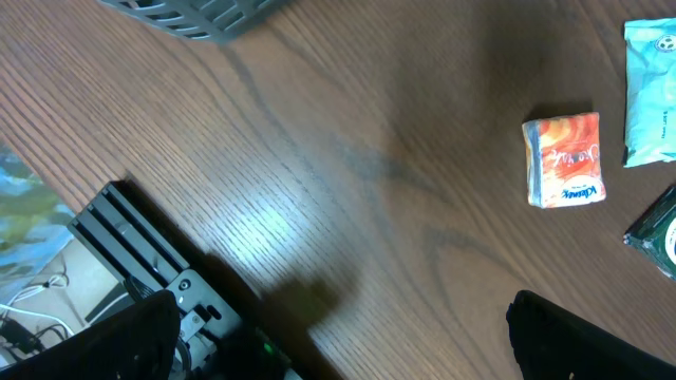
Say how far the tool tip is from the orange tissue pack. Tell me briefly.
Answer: 259 mm.
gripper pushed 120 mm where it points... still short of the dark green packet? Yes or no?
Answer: Yes
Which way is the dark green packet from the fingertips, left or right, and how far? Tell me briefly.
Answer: Just about 263 mm right.
